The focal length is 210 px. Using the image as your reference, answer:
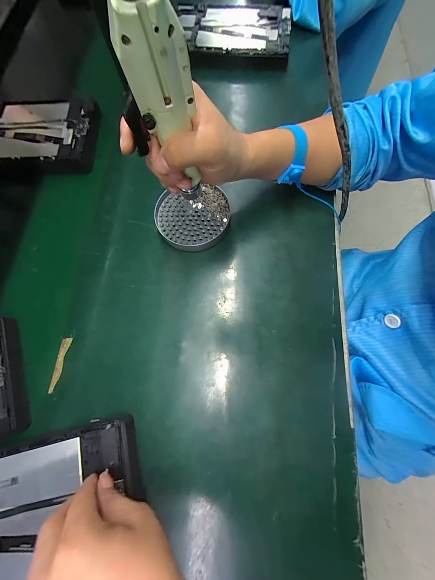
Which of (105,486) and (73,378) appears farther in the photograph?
(73,378)

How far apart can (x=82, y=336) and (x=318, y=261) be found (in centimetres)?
35.2

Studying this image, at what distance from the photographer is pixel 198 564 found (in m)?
0.223

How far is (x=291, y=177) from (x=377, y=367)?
11.32 inches

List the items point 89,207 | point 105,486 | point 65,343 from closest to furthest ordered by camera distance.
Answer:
point 105,486
point 65,343
point 89,207

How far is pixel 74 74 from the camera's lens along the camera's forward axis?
0.592m

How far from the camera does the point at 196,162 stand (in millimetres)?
184

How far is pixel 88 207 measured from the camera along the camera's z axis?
35.1 cm

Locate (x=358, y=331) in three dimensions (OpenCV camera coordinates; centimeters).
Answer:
(22.3, 6.6, 33.2)

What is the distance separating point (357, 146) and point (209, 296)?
0.278 meters

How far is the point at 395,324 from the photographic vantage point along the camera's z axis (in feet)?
0.970

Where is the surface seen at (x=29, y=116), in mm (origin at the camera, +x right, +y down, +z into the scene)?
(-338, -311, 377)

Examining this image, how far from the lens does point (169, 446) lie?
251 millimetres

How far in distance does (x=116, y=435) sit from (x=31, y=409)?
0.131 metres

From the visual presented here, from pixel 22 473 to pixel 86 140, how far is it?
18.79 inches

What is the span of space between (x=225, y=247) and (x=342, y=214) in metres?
0.180

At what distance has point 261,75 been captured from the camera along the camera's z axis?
1.362 feet

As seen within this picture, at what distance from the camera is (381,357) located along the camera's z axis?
298 mm

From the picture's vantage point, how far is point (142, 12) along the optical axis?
0.108 m

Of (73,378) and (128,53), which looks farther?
(73,378)

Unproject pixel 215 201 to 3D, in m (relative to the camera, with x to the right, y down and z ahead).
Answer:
(-0.003, -0.137, 0.326)

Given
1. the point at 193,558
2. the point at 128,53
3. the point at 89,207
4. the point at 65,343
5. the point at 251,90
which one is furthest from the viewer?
the point at 251,90

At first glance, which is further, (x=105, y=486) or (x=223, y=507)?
(x=223, y=507)
